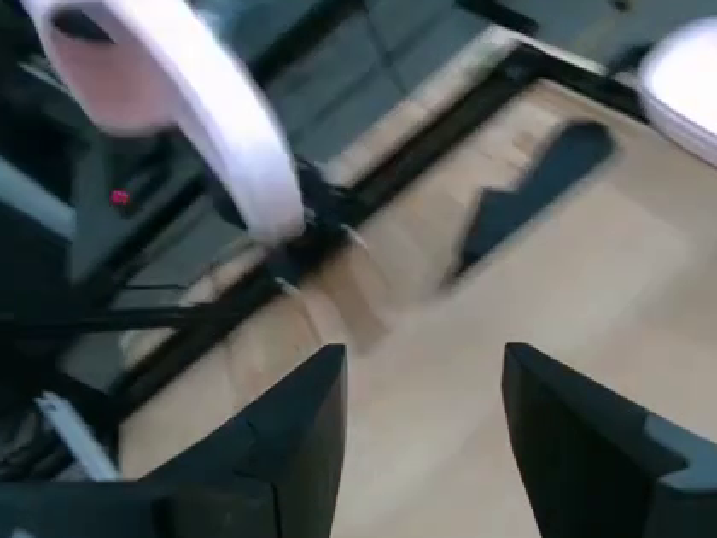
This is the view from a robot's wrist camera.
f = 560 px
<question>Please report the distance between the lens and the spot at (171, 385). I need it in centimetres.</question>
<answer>76.6 centimetres</answer>
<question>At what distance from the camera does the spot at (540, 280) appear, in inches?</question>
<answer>12.9 inches</answer>
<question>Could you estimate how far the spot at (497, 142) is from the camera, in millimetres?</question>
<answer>667 millimetres</answer>
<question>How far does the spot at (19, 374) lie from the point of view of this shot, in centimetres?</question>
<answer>68.1 centimetres</answer>
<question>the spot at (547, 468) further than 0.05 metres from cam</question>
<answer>Yes</answer>
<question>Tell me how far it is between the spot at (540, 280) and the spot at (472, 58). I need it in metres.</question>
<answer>0.582 metres</answer>
